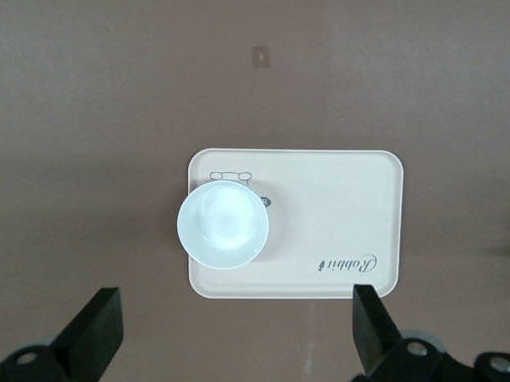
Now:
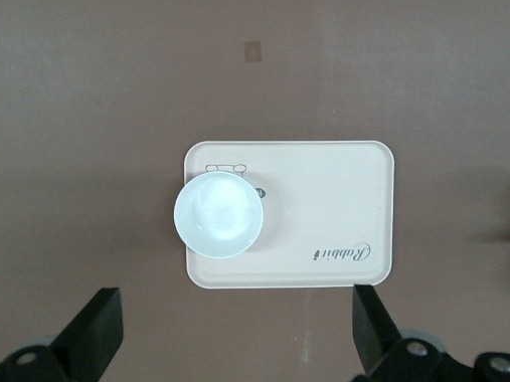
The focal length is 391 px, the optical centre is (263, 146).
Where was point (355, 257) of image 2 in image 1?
[361, 269]
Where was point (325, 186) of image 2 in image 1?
[332, 196]
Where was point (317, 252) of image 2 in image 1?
[322, 263]
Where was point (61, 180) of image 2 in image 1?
[62, 185]
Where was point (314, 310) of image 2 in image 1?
[318, 321]
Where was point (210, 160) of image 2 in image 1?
[215, 167]
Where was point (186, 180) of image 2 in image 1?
[190, 188]
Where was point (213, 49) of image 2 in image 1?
[220, 53]
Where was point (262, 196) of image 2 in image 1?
[267, 205]
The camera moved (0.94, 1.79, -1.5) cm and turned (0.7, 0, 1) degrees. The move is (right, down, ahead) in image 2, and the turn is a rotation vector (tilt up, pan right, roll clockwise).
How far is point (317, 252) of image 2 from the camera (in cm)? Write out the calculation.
Match in image 1: (322, 263)
Lens distortion: small
With the camera's turn undone = (322, 263) rotated by (-0.7, 0, -1) degrees = (324, 267)
Disparity in y = 267 - 252 = 15 px
Pixels from centre = 267 - 146 = 121 px
Depth = (focal length * move down - pixels from centre * move ahead) / disparity = (391 * 1.79 - 121 * (-1.5)) / 15 = (699.89 - (-181.5)) / 15 = 881.39 / 15 = 58.8 cm
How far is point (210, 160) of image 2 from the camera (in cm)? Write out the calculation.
Match in image 1: (215, 167)
Lens distortion: small
With the camera's turn undone = (215, 167) rotated by (-0.7, 0, -1) degrees = (215, 173)
Disparity in y = 173 - 160 = 13 px
Pixels from centre = 173 - 146 = 27 px
Depth = (focal length * move down - pixels from centre * move ahead) / disparity = (391 * 1.79 - 27 * (-1.5)) / 13 = (699.89 - (-40.5)) / 13 = 740.39 / 13 = 57.0 cm
